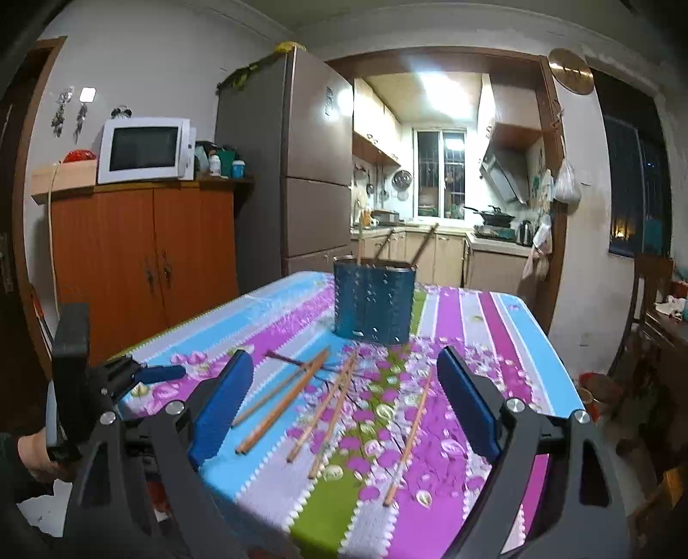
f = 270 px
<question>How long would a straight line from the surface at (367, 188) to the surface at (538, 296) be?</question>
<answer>Looks like 249 centimetres.</answer>
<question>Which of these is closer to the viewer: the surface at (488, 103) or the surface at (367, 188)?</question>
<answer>The surface at (488, 103) is in front.</answer>
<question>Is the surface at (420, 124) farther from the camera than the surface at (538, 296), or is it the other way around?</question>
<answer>The surface at (420, 124) is the more distant one.</answer>
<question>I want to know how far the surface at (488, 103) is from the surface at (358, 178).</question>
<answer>About 179 centimetres.</answer>
